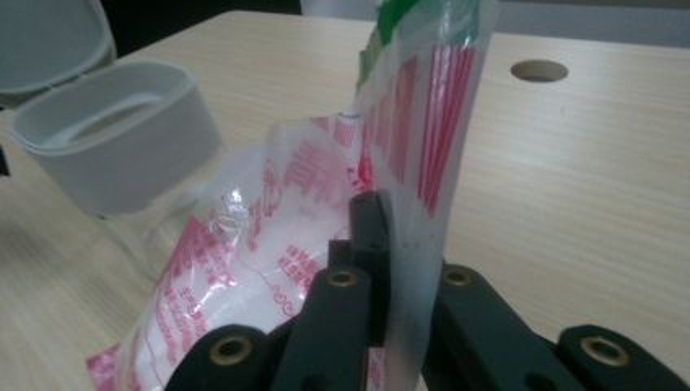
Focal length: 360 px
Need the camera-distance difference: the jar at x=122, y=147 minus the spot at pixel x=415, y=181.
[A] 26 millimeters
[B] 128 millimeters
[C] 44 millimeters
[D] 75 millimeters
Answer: D
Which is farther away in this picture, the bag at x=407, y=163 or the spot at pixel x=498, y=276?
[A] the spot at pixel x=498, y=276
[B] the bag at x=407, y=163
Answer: A
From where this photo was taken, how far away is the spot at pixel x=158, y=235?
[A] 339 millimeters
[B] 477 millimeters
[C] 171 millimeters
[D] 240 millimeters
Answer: D
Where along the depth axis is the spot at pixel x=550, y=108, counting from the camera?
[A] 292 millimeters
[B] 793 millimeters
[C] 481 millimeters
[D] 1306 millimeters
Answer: A
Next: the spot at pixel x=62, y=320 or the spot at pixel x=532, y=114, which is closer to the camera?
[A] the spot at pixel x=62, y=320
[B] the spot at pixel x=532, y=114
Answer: A
